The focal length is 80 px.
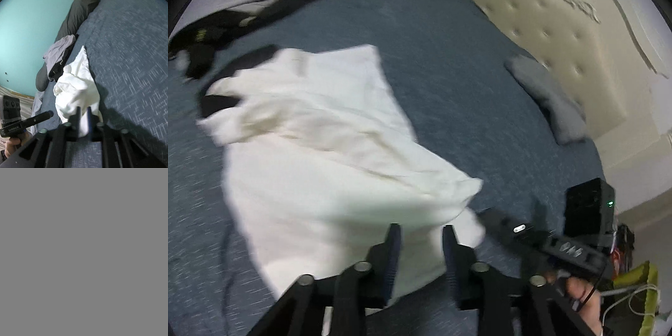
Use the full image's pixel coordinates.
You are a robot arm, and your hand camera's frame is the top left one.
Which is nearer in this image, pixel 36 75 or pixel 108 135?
pixel 108 135

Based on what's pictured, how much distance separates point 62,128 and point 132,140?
0.232ft

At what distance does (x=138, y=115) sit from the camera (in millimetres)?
89

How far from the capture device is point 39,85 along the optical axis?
126.5cm

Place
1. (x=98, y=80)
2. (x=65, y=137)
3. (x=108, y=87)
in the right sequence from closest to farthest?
(x=65, y=137) < (x=108, y=87) < (x=98, y=80)

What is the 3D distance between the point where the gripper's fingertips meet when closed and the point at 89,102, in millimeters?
49

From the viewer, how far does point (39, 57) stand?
1.201 m

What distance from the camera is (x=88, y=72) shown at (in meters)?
0.242

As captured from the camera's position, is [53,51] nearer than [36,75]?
Yes

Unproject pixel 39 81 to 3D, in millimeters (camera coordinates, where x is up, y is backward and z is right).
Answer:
(44, -1254, -804)

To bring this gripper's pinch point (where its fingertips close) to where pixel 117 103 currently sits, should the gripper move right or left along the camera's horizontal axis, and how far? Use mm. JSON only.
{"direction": "right", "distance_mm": 61}

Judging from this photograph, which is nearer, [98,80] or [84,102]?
[84,102]

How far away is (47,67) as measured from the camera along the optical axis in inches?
30.58

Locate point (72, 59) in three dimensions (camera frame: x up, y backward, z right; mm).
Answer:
(160, -488, -70)

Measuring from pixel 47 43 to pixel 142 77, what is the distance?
4.343 ft

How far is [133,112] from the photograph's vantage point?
9.9cm

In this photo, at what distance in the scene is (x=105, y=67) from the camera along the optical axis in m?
0.195

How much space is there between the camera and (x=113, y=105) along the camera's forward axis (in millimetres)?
137

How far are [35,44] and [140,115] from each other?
1.461 m

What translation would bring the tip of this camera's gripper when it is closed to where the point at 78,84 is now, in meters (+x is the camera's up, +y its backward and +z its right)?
(0.041, -0.074, -0.015)

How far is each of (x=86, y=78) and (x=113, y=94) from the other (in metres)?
0.112

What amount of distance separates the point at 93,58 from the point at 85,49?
132 mm

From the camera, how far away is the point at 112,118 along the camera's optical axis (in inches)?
5.04

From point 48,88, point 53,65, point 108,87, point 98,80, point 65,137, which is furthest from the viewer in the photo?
point 48,88

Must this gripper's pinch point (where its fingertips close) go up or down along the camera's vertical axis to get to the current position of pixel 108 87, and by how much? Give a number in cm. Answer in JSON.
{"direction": "up", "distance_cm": 3.6}

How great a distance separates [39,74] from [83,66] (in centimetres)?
124.0

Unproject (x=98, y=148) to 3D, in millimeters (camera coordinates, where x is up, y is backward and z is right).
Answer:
(-132, -121, 32)
